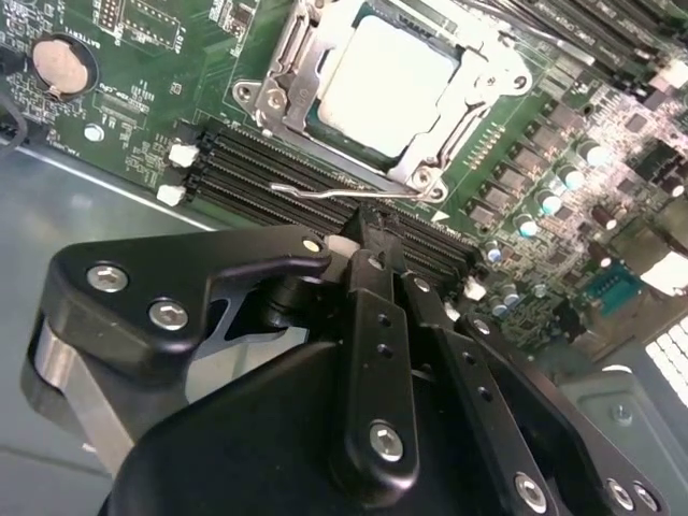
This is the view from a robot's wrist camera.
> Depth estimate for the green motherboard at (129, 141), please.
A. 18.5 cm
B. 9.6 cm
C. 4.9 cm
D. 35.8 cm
A
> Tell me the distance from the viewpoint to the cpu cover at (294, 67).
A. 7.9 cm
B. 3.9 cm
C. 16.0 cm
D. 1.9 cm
C
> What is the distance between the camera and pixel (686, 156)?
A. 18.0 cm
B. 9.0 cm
A
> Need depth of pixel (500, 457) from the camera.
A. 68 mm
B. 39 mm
A
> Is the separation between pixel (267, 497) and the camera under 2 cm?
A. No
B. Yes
A
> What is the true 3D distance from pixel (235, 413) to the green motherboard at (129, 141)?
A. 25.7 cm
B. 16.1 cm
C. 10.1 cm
B
